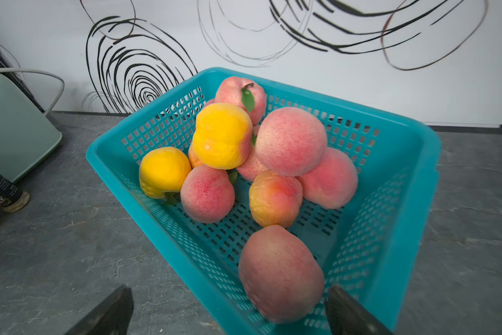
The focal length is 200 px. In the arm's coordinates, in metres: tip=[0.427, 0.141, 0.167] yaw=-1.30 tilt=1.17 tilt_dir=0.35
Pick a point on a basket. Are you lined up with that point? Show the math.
Basket: pixel (410, 172)
Spot straight below the gripper: (252, 306)
Offset right in the image: about 0.158 m
Offset up in the image: about 0.093 m
Image right, in the arm's axes = (cos(yaw), sin(yaw)) = (cos(-1.30), sin(-1.30)) = (0.267, -0.964)
Image up, in the arm's axes = (-sin(yaw), cos(yaw)) = (0.964, 0.267)
Move = offset right * image right + offset up * image up = 0.158 * (0.267, -0.964) + 0.093 * (0.964, 0.267) = (0.132, -0.127) m
New position = tip + move = (0.427, 0.141) + (0.132, -0.127) = (0.559, 0.014) m
Length of the move = sqrt(0.132^2 + (-0.127)^2) = 0.183 m
Lined up (within 0.02 m)? 0.183 >= 0.02, so no
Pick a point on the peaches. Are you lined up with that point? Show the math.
Peaches: pixel (290, 142)
Spot straight below the gripper: (252, 306)
Offset right in the image: about 0.050 m
Offset up in the image: about 0.117 m
Image right, in the arm's axes = (cos(yaw), sin(yaw)) = (cos(-1.30), sin(-1.30)) = (0.267, -0.964)
Image up, in the arm's axes = (-sin(yaw), cos(yaw)) = (0.964, 0.267)
Move = offset right * image right + offset up * image up = 0.050 * (0.267, -0.964) + 0.117 * (0.964, 0.267) = (0.126, -0.017) m
New position = tip + move = (0.427, 0.141) + (0.126, -0.017) = (0.553, 0.124) m
Length of the move = sqrt(0.126^2 + (-0.017)^2) = 0.127 m
Lined up (within 0.02 m)? 0.127 >= 0.02, so no
